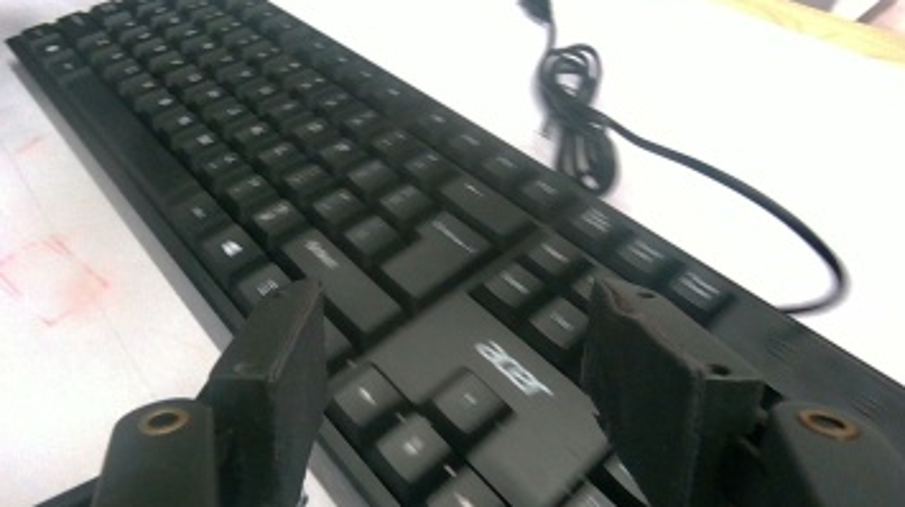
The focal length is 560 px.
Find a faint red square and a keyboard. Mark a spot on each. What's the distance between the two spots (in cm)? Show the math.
Faint red square: pixel (42, 273), depth ≈ 20.3 cm
Keyboard: pixel (296, 171), depth ≈ 20.6 cm
Difference across the image ≈ 10.1 cm
Depth difference = 20.6 - 20.3 = 0.3 cm
Total distance = √(difference across the image² + depth difference²) = √(10.1² + 0.3²) = 10.1 cm
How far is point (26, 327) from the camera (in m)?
0.187
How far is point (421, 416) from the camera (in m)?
0.147
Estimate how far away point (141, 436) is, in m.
0.064
